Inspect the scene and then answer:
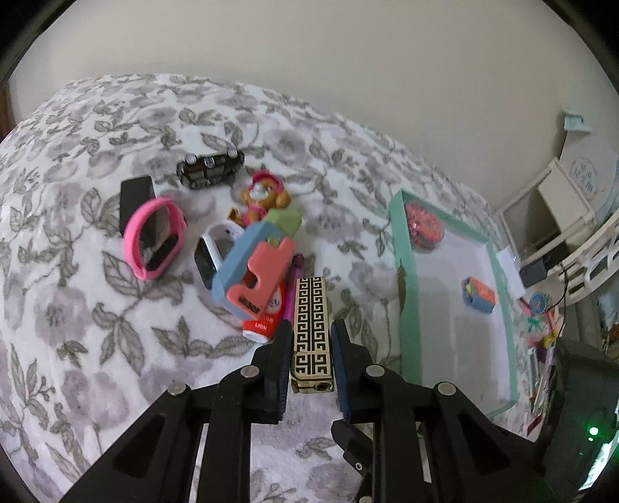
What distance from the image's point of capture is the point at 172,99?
0.28 m

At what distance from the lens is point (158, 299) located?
6.25 inches

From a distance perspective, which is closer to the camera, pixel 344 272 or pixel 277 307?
pixel 277 307

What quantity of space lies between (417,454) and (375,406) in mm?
25

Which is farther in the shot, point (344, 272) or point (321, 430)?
point (344, 272)

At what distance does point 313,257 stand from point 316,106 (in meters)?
0.34

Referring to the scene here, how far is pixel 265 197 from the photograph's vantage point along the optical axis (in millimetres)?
203

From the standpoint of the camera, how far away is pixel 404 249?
0.25 m

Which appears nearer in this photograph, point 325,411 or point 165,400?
point 165,400

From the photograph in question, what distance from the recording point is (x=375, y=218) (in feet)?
0.94

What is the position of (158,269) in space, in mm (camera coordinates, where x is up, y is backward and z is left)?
(-3, -157, 116)

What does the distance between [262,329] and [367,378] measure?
0.10 m

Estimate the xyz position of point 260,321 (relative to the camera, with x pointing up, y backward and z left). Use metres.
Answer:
(-0.039, -0.162, 0.033)

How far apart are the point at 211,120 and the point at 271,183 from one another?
180mm

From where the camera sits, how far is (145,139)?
8.71 inches

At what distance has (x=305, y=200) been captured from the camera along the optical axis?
0.26 meters

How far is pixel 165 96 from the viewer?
27.5cm

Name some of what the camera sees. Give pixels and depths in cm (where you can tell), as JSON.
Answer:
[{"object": "pink band", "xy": [153, 240]}, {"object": "black box", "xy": [135, 194], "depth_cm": 14.9}, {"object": "red tube", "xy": [263, 325], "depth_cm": 16.2}, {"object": "black toy car", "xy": [211, 168], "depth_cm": 20.3}, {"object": "purple lighter", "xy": [295, 267], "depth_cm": 19.7}, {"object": "white watch", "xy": [214, 254], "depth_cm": 16.1}]
